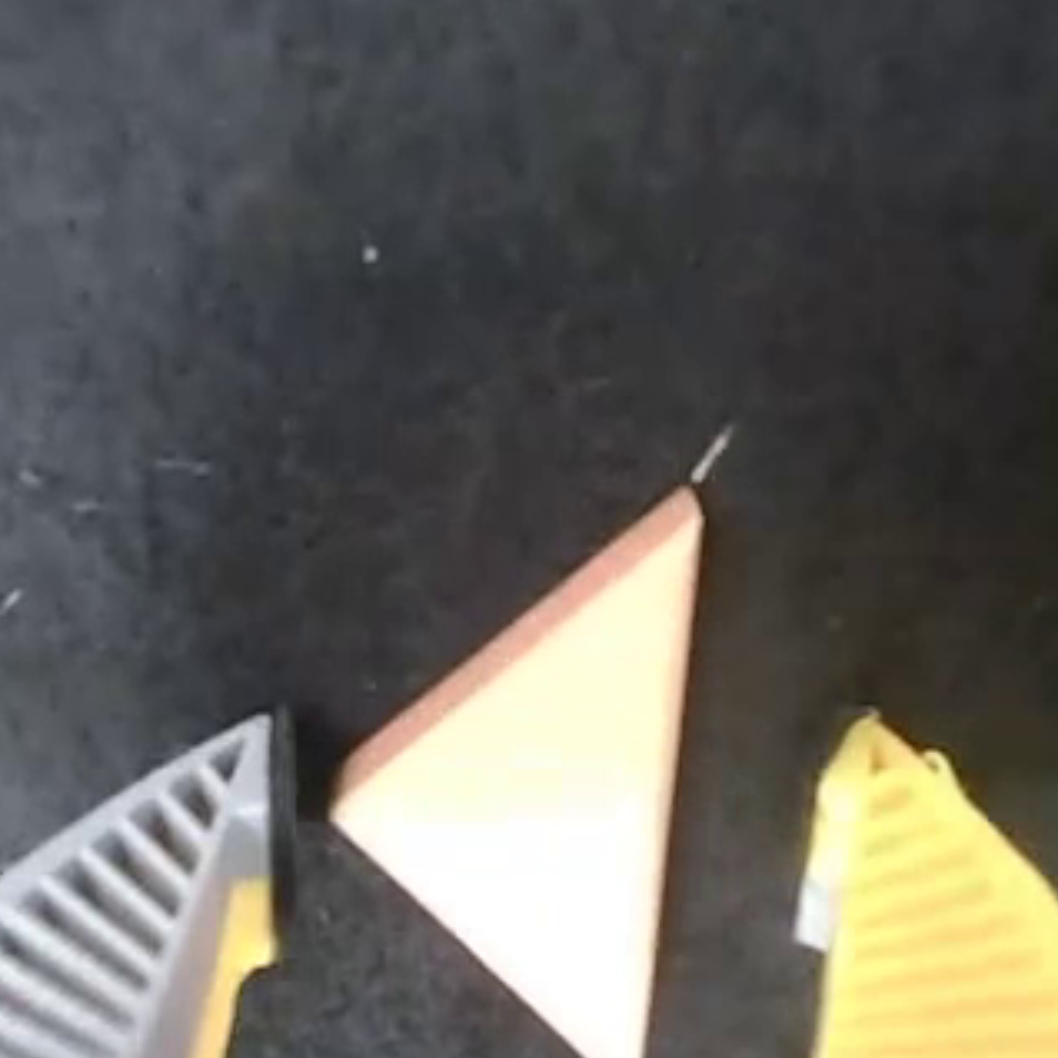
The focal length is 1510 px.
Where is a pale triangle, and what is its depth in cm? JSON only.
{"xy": [543, 786], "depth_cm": 11.0}
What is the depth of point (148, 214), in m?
0.097
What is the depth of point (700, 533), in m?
0.106
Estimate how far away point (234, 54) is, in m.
0.093
